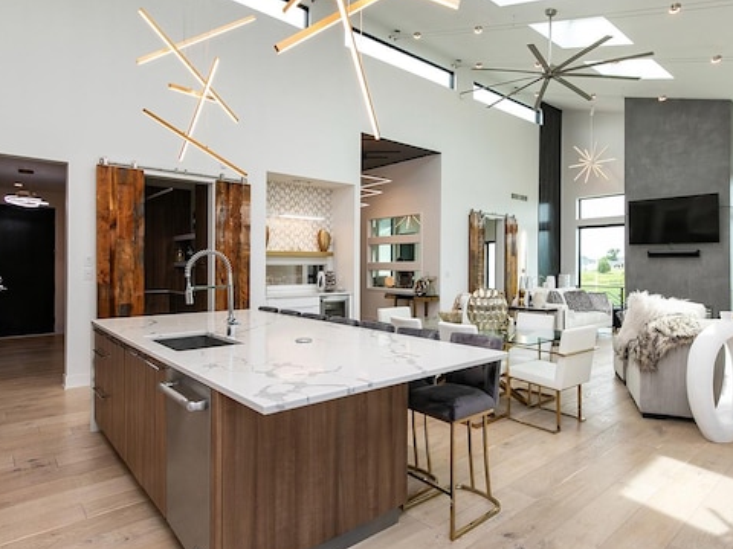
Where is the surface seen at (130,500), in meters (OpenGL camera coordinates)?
(-1.25, -1.21, -2.56)

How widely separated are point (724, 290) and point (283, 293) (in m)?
7.30

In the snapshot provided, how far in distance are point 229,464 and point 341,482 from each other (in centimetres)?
54

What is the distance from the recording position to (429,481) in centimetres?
264

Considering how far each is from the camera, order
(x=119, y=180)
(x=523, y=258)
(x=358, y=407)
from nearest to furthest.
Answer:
(x=358, y=407) < (x=119, y=180) < (x=523, y=258)

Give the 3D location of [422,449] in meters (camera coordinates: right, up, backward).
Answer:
(0.39, -1.20, -3.27)

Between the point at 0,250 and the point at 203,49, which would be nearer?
the point at 203,49

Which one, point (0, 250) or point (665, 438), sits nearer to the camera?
point (665, 438)

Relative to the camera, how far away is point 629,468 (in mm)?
2941

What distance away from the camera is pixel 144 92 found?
18.1ft

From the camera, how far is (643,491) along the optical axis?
2.63 m

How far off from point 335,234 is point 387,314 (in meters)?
3.17

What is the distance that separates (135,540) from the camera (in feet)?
7.17

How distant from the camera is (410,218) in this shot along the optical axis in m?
9.32

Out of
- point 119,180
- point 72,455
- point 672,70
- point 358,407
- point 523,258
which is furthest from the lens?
point 523,258

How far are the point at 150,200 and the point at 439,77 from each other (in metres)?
5.46

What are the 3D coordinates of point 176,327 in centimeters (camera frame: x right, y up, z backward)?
(-120, -34, -308)

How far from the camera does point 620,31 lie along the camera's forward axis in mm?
6212

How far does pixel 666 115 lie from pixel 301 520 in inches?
375

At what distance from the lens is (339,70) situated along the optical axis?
7265mm

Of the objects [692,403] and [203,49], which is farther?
[203,49]

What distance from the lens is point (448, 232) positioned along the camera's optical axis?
29.0 feet

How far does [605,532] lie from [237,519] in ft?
5.58
